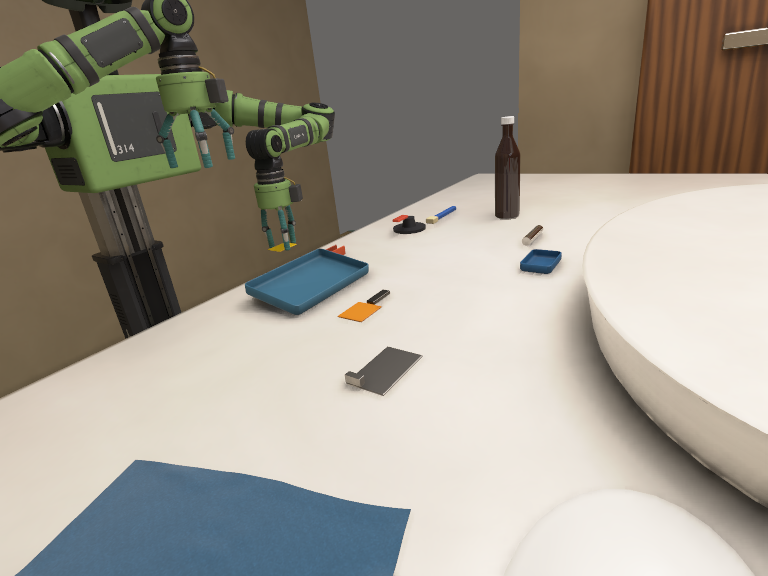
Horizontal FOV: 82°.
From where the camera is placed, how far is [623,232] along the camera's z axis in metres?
0.74

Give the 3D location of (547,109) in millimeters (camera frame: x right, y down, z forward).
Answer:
(880, -960, 2394)

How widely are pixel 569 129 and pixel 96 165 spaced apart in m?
2.22

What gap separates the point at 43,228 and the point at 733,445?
284.0 centimetres

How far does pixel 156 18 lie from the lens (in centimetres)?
66.5

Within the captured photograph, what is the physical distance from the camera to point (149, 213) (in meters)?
2.73

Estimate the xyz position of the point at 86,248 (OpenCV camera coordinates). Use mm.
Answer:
(-1650, -219, 2469)

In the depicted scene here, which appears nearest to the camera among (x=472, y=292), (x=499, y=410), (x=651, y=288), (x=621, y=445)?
(x=621, y=445)

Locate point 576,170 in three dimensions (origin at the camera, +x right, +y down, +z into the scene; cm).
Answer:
(105.1, -64.1, 242.9)

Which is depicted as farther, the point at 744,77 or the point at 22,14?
the point at 22,14

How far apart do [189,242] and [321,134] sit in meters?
2.16

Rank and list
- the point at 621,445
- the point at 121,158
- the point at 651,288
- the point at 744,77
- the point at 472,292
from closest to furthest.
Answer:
the point at 621,445 → the point at 651,288 → the point at 472,292 → the point at 121,158 → the point at 744,77

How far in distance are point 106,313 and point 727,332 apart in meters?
2.92

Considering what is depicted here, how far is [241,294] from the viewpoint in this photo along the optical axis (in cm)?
90.9

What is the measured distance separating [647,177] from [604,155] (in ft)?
3.03

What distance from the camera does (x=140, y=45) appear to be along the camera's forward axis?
2.176 ft

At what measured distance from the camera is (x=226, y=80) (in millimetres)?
3035

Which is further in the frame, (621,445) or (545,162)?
(545,162)

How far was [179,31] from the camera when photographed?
687 millimetres

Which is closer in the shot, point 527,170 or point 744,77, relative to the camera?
point 744,77

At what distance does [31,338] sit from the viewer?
2.31m

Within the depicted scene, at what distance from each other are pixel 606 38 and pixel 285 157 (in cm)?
234.6

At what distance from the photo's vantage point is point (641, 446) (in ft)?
1.43
